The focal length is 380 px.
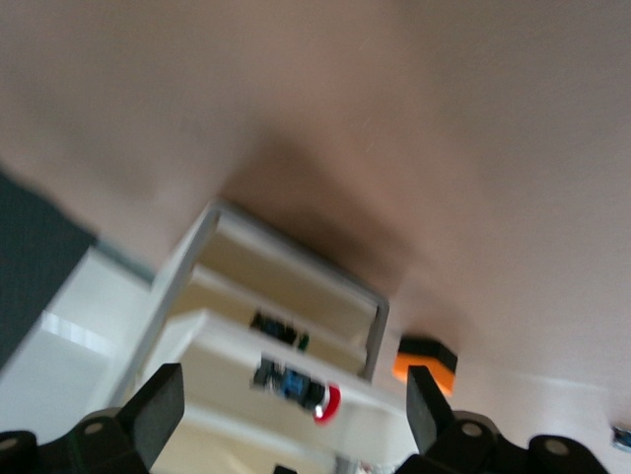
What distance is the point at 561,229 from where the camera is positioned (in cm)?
29.9

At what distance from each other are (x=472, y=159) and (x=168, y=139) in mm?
292

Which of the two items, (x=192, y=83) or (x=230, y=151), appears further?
(x=230, y=151)

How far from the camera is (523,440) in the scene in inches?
41.10

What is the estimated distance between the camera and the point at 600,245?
0.979 ft

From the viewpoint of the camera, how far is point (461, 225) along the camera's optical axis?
0.341 meters

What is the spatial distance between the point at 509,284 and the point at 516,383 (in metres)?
0.376

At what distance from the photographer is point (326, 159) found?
328mm

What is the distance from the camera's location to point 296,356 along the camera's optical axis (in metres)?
0.309

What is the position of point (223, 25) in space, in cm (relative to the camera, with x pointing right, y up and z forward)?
(-6.2, 14.1, 24.8)

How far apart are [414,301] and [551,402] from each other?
1.303 feet

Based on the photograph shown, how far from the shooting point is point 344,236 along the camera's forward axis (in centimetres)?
43.3

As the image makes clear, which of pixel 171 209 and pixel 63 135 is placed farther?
pixel 171 209

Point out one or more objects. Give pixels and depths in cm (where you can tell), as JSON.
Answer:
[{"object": "button", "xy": [301, 388], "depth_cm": 33.5}, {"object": "drawer", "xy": [228, 346]}]

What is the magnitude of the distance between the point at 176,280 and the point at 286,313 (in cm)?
13.6

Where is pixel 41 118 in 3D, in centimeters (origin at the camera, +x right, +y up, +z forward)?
(-32.3, 14.3, 44.3)

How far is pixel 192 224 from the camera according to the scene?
0.560m

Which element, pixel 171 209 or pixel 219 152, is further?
pixel 171 209
